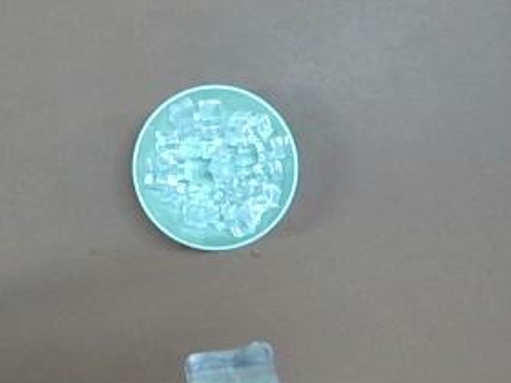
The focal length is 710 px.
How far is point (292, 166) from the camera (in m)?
0.588
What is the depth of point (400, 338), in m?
0.639
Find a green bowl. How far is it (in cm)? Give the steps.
Pixel: (236, 99)
Endpoints: (132, 167), (298, 167)
Size in the image = 298 - 132 = 166 px
True size: about 13.7 cm
Depth = focal length * true size / size in the image = 710 * 13.7 / 166 = 58.6 cm
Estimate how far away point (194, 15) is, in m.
0.617
